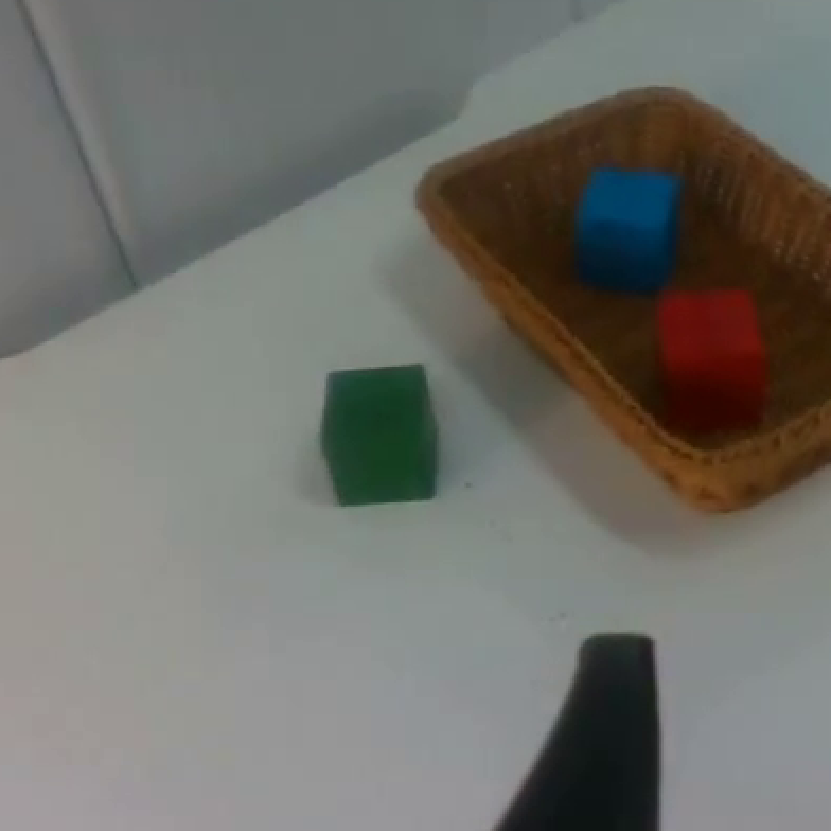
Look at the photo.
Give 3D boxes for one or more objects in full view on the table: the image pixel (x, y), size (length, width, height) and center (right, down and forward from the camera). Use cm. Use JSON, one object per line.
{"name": "green cube", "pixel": [378, 433], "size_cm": [5.2, 4.5, 5.1], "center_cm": [-1.4, 1.3, 65.7]}

